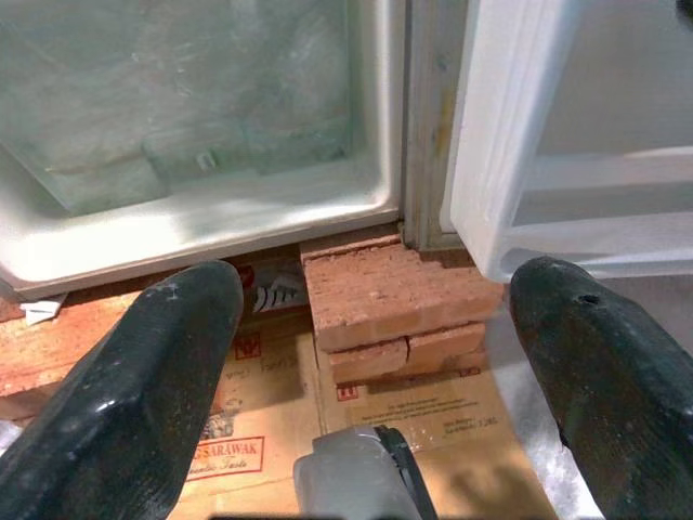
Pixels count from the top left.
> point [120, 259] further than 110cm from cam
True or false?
False
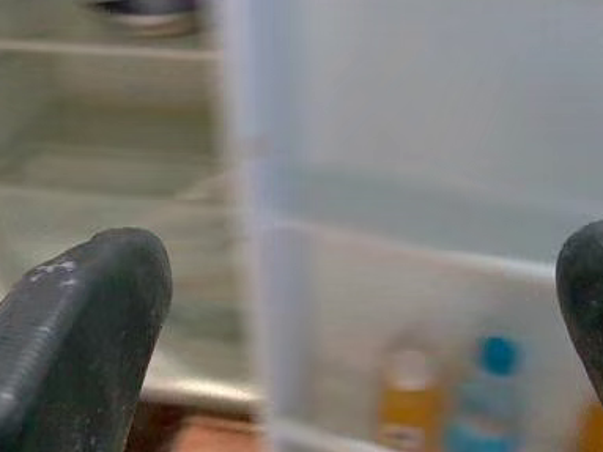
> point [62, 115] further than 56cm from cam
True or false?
True
